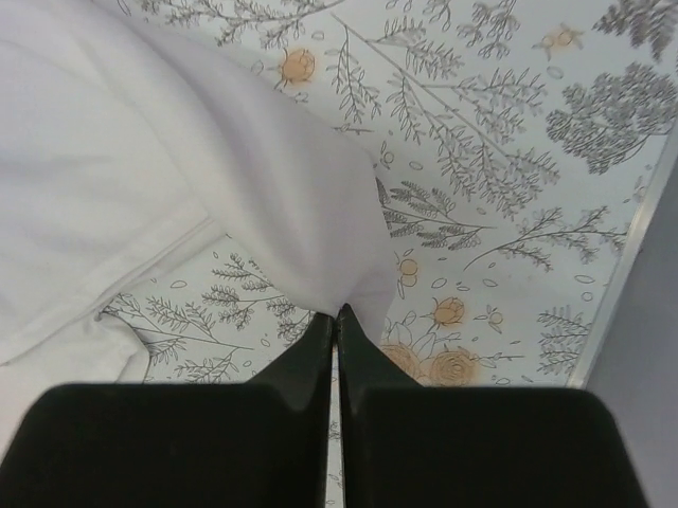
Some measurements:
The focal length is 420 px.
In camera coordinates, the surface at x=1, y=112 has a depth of 26.0 cm.
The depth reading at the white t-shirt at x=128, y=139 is 25.6 cm.
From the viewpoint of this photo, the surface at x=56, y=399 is 3.4 cm away.
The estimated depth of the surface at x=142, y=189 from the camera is 26.3 cm.
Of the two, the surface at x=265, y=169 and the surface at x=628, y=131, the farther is the surface at x=628, y=131.
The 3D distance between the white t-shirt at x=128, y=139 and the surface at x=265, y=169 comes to 12.3 cm.
